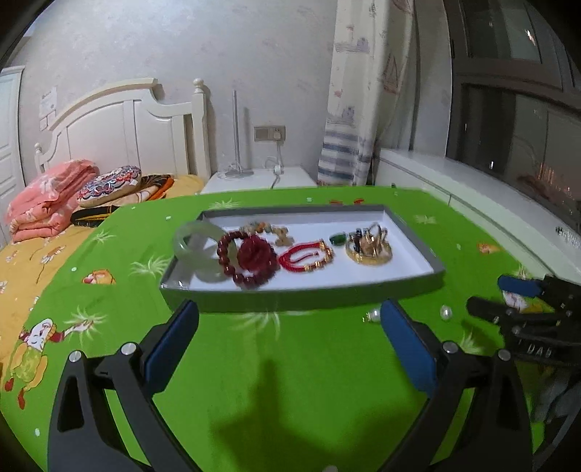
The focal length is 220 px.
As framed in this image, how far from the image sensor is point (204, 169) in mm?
1157

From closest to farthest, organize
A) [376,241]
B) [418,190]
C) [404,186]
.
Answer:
1. [376,241]
2. [418,190]
3. [404,186]

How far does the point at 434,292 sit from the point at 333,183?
0.840 meters

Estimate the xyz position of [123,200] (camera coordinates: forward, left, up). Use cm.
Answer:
(75.5, 71.0, 16.5)

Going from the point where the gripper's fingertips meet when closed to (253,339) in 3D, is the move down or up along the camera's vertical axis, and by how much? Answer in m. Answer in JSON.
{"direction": "down", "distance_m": 0.050}

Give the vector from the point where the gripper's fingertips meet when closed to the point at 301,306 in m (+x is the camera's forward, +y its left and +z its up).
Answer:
(0.065, -0.011, -0.026)

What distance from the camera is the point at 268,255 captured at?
24.5cm

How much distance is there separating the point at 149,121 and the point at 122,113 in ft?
0.673

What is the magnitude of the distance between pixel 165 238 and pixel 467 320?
1.364ft

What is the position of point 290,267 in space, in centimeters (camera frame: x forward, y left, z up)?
(24.5, -0.1, -3.2)

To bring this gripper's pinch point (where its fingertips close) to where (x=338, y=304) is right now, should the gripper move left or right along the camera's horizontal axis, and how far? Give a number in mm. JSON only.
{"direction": "right", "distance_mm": 45}

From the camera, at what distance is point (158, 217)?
1.231ft

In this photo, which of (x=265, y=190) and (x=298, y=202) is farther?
(x=265, y=190)

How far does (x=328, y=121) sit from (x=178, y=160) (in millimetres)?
837

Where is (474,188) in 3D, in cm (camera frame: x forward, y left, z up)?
(37.3, -42.3, 11.5)

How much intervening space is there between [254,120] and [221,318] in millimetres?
1175

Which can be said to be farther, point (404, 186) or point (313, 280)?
point (404, 186)

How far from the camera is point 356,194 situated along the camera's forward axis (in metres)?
0.461

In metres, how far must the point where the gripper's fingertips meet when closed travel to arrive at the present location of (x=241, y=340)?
0.077

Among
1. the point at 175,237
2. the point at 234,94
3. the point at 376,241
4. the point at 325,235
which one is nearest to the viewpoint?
the point at 175,237

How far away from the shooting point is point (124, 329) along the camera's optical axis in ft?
0.537

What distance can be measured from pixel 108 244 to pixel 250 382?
0.333m

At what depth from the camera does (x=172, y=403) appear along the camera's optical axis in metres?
0.115

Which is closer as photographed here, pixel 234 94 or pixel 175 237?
pixel 175 237

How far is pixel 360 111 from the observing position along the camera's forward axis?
0.828 m

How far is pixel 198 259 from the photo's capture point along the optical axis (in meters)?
0.213

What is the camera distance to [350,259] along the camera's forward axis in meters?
0.266
